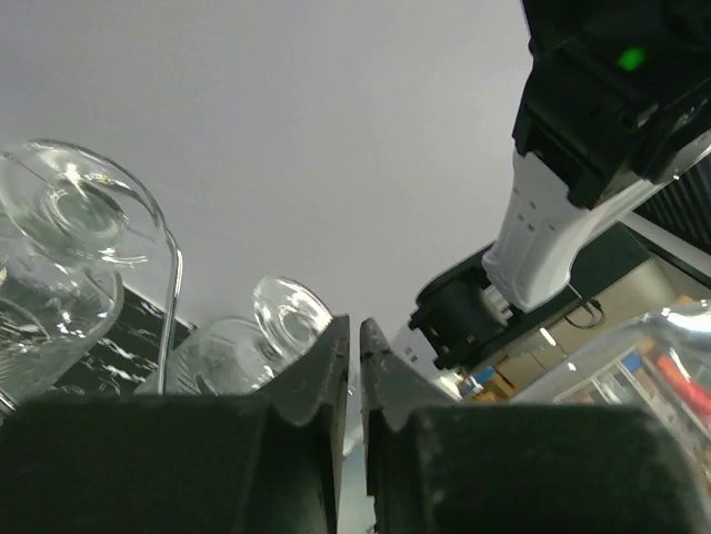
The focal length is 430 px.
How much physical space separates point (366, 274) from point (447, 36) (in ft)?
1.319

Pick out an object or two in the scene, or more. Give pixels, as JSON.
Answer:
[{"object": "wine glass rack", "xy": [167, 334]}]

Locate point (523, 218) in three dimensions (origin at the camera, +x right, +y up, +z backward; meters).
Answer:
(0.118, 0.037, -0.305)

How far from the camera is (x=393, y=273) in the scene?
2.634 ft

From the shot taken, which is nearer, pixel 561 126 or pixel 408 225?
pixel 561 126

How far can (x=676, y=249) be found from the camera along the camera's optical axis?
3.441 metres

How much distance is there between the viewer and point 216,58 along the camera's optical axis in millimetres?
590

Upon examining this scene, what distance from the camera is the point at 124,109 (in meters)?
0.605

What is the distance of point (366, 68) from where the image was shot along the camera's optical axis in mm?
622

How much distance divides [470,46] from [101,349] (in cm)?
65.2

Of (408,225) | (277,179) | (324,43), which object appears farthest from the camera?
(408,225)

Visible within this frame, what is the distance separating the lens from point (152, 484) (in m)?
0.030

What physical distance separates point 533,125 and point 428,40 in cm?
44.8

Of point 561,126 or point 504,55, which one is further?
point 504,55

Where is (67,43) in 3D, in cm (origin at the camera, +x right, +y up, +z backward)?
(-37.8, 29.6, -55.8)

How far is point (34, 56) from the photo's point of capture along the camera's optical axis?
0.559 m

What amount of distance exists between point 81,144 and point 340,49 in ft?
1.298

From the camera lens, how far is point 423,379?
0.090 meters
